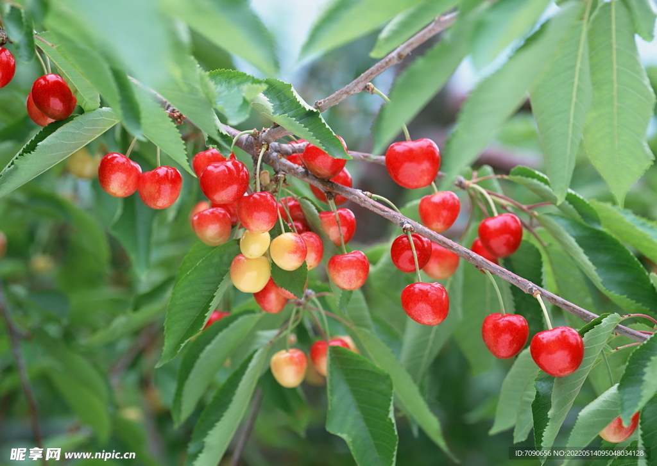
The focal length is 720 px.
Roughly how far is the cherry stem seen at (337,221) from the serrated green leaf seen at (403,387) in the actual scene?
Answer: 9.4 cm
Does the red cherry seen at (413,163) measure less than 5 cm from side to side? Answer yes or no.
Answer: yes
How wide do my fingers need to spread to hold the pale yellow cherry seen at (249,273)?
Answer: 1.6 cm
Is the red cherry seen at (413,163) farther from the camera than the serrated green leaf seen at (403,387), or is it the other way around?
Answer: the serrated green leaf
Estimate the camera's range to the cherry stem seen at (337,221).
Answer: 29.4 cm
